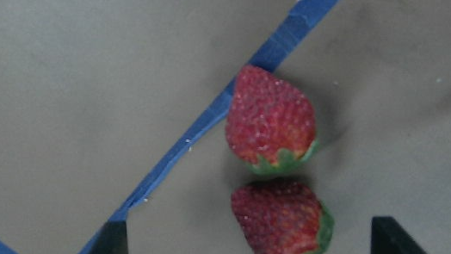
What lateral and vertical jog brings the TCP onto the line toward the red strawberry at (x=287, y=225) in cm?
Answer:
1.3cm right, 1.0cm up
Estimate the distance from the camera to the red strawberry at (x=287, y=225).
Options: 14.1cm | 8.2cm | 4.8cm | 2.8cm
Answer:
14.1cm
